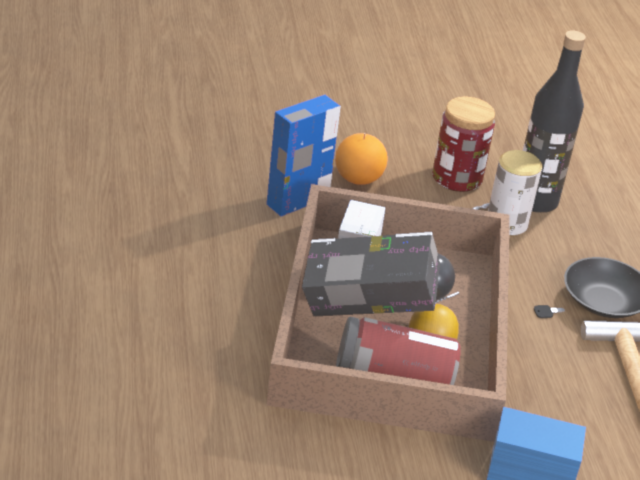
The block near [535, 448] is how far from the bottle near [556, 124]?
The distance is about 2 feet.
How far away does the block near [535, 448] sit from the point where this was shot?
Close to 5 feet.
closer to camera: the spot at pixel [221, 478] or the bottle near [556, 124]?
Closer: the spot at pixel [221, 478]
